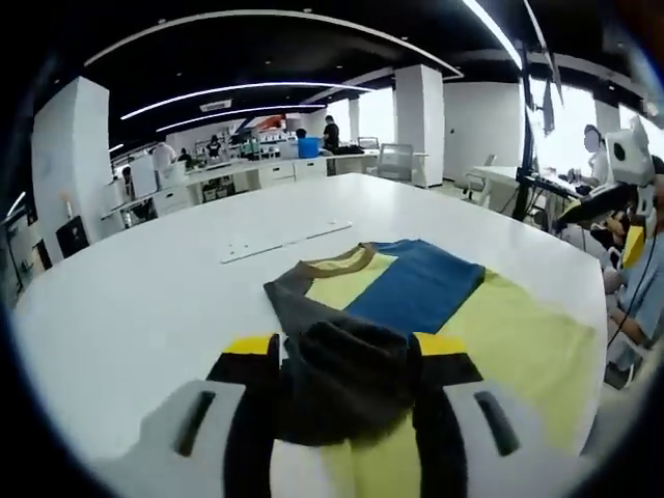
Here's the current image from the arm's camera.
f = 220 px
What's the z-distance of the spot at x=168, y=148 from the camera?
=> 281.0 centimeters.
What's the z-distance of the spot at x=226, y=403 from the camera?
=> 5.0 centimeters.
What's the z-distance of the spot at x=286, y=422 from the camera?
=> 12.8 centimeters.
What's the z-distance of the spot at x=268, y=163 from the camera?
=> 229.0 centimeters.
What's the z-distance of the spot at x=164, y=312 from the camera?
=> 24.2 centimeters.
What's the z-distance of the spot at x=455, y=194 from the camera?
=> 370.9 centimeters.
